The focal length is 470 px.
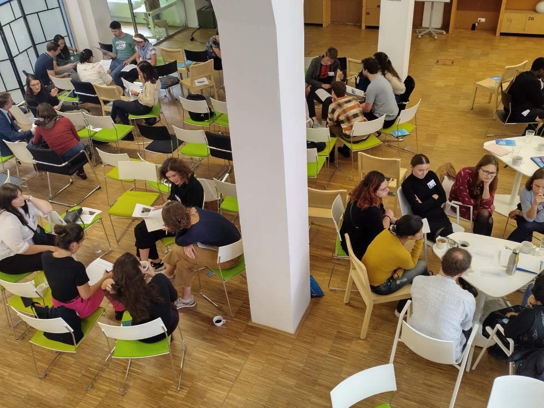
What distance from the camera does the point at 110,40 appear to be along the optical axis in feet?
34.8

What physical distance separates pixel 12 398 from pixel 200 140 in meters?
3.64

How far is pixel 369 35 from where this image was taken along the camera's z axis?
11404 mm

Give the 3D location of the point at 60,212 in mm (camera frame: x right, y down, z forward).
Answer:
(-2872, 108, 6360)

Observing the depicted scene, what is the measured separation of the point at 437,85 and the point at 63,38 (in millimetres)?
7206

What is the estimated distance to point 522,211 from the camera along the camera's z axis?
15.6 feet

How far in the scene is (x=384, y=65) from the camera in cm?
677

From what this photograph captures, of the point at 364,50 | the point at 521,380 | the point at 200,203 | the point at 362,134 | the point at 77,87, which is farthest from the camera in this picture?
the point at 364,50

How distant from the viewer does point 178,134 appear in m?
6.41

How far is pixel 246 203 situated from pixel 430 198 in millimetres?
2077

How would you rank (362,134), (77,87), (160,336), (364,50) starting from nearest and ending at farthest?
(160,336) → (362,134) → (77,87) → (364,50)

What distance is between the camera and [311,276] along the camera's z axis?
5.00 meters

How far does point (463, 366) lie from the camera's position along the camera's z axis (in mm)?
3533

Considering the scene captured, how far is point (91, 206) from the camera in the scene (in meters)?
6.42

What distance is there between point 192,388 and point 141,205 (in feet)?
6.41

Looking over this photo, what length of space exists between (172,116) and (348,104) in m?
3.63

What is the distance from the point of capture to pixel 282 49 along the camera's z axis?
298cm

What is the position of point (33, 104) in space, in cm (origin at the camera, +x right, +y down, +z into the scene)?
(-390, -162, 761)

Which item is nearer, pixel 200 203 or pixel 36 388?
pixel 36 388

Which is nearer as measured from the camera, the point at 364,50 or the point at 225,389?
the point at 225,389

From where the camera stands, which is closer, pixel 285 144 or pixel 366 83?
pixel 285 144

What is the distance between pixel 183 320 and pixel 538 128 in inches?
223

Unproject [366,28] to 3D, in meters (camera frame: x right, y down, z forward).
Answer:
(2.43, -4.51, 11.88)
